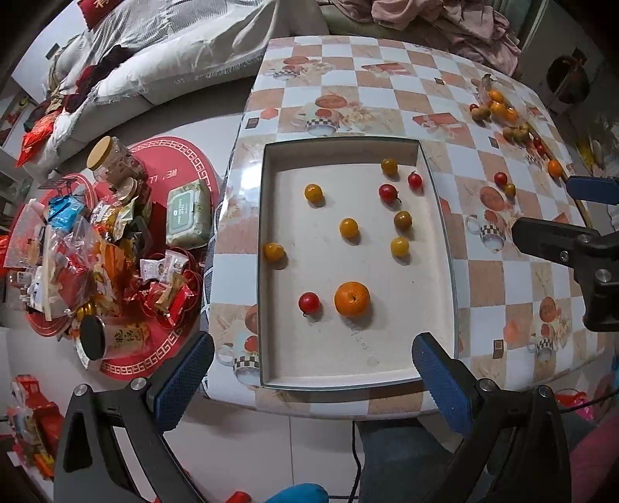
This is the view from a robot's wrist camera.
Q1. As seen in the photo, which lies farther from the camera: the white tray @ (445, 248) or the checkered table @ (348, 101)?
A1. It's the checkered table.

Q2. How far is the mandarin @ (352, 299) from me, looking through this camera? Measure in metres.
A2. It's about 0.230 m away.

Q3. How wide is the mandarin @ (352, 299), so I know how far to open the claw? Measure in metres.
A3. 0.037 m wide.

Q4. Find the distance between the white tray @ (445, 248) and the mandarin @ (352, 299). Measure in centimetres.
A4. That's roughly 12.3 cm.

